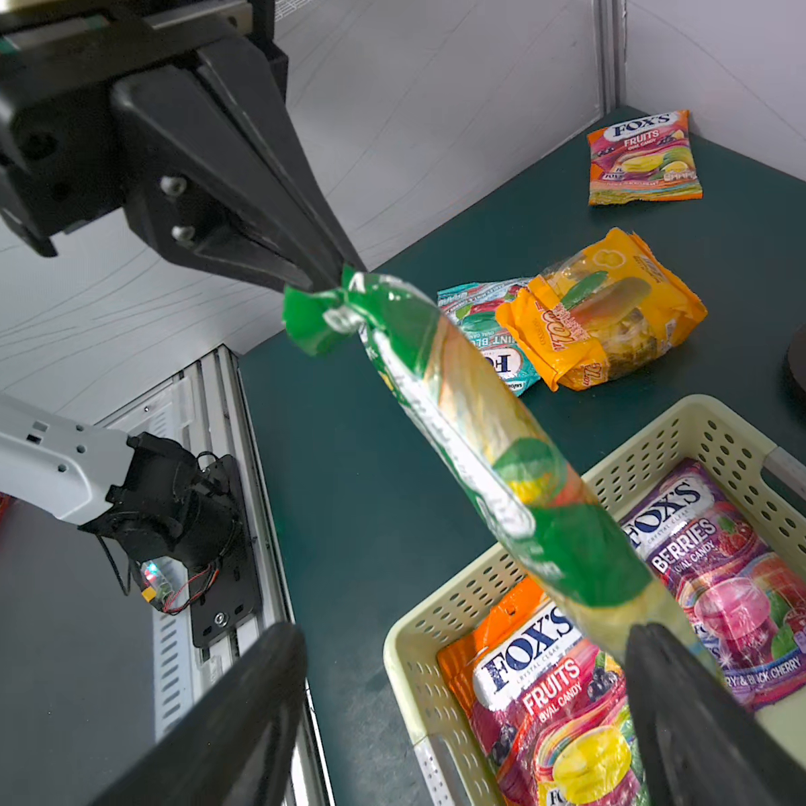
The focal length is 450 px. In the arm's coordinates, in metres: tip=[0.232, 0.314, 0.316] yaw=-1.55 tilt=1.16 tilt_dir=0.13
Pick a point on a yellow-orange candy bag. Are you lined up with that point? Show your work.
Yellow-orange candy bag: pixel (599, 314)
Going straight down, the gripper lands at: (564, 745)
Error right in the image ≈ 0.085 m
Error up in the image ≈ 0.327 m
Image right, in the arm's axes = (cos(yaw), sin(yaw)) = (cos(-1.55), sin(-1.55)) = (0.021, -1.000)
Image up, in the arm's axes = (-sin(yaw), cos(yaw)) = (1.000, 0.021)
Move = error right × image right + error up × image up = 0.085 × (0.021, -1.000) + 0.327 × (1.000, 0.021) = (0.329, -0.078) m
New position = tip + move = (0.232, 0.314) + (0.329, -0.078) = (0.561, 0.236) m
Length of the move = √(0.329² + (-0.078)²) = 0.338 m
Lined up (within 0.02 m)? 0.338 ≥ 0.02, so no
